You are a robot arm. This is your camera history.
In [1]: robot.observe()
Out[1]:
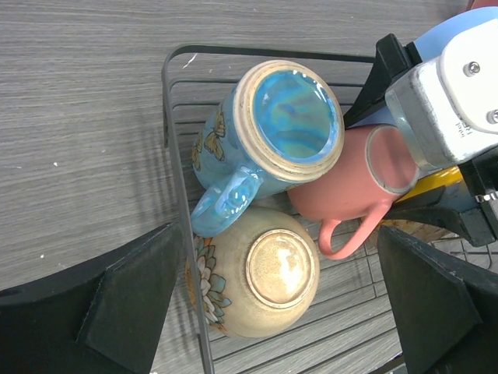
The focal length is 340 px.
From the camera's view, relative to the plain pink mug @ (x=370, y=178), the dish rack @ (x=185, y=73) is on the left.
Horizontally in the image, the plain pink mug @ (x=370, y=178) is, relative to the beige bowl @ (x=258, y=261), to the right.
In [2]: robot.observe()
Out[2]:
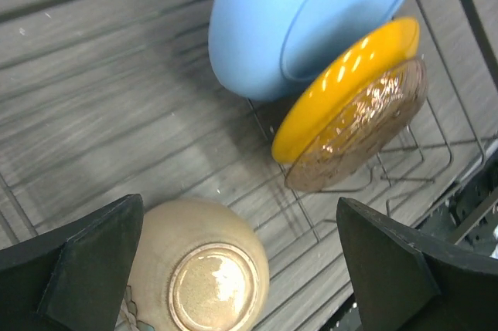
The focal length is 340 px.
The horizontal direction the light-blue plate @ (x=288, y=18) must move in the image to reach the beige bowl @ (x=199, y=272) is left.
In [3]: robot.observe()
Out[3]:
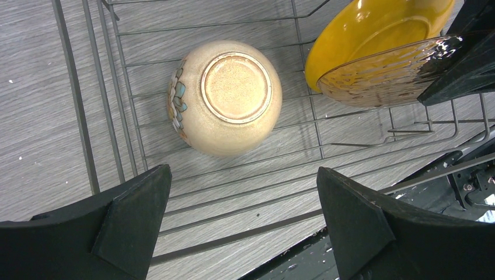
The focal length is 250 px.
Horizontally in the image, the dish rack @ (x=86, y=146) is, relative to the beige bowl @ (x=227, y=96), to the left.
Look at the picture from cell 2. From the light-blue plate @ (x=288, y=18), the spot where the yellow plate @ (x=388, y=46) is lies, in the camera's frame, 6.9 cm right, 0.8 cm down and 2.5 cm forward.
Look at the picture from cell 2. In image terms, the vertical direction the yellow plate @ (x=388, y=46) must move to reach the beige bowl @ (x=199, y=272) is down.
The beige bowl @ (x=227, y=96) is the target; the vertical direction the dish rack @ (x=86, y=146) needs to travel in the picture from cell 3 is up.
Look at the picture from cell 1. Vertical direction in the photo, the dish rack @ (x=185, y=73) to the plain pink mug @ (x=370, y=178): down.
